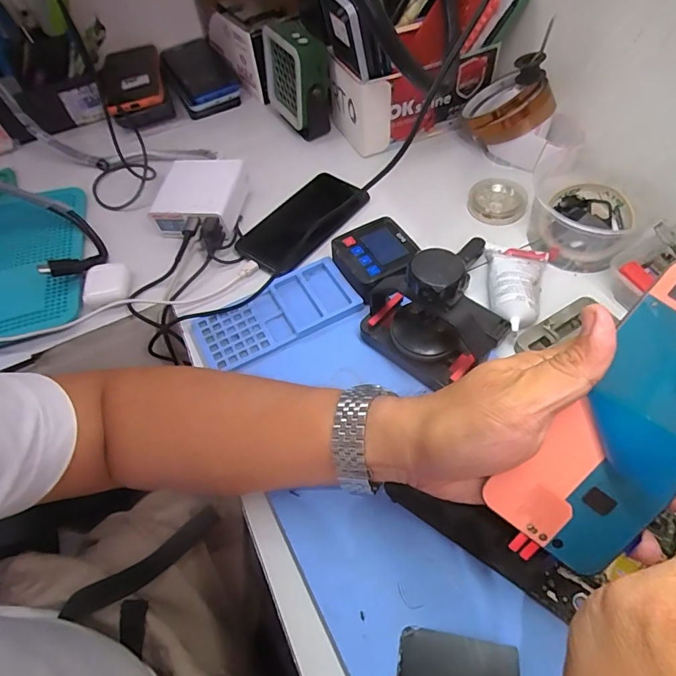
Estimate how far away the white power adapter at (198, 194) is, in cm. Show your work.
Endpoints: (154, 199), (246, 198)
True size ≈ 10.5 cm
Size in pixels = √((246 - 154)² + (199 - 198)²) = 92 px
Focal length ≈ 460 px
Depth = focal length × true size / size in pixels = 460 × 10.5 / 92 = 52.5 cm
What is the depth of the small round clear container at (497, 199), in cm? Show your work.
Endpoints: (467, 201), (528, 201)
True size ≈ 6.7 cm
Size in pixels = 528 - 467 = 61 px
Depth = focal length × true size / size in pixels = 460 × 6.7 / 61 = 50.5 cm
